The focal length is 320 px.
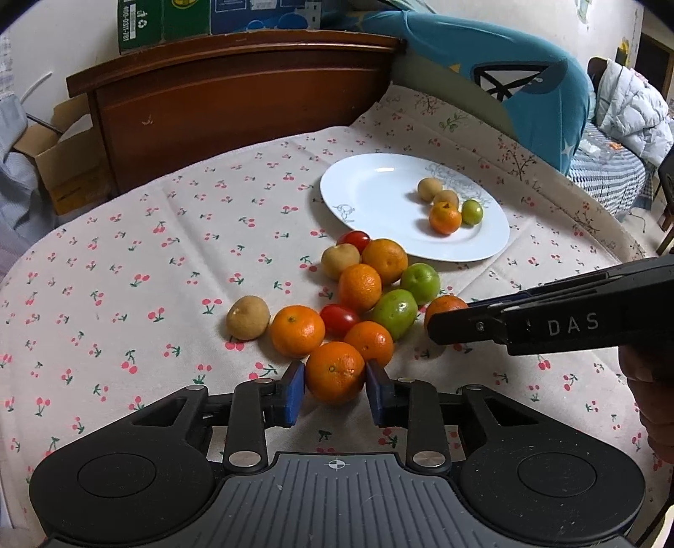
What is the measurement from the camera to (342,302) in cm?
20.6

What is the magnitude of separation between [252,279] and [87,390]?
14.9 centimetres

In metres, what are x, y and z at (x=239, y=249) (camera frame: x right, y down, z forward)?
(-0.082, -0.035, 0.251)

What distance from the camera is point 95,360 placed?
0.17m

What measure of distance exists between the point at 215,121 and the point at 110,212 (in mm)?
188

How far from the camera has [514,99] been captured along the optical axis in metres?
0.29

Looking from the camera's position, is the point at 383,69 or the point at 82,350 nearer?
the point at 82,350

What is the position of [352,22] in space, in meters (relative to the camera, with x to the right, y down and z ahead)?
(0.029, -0.527, 0.449)

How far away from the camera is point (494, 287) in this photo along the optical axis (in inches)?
9.63

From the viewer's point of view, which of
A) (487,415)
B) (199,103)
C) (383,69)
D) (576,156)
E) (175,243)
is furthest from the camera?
(576,156)

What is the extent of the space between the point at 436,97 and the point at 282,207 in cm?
30.3

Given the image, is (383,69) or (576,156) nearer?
(383,69)

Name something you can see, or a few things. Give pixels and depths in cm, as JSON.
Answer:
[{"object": "white plate", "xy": [370, 198], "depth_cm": 31.4}, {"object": "cloth", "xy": [126, 253], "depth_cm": 23.6}, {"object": "smaller orange", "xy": [369, 344], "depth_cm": 17.3}]

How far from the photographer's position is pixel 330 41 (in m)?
0.34

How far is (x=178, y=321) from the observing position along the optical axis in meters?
0.20

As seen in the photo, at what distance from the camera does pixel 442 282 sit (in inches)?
9.65

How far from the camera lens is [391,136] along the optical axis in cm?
43.6

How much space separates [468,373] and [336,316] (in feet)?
0.31
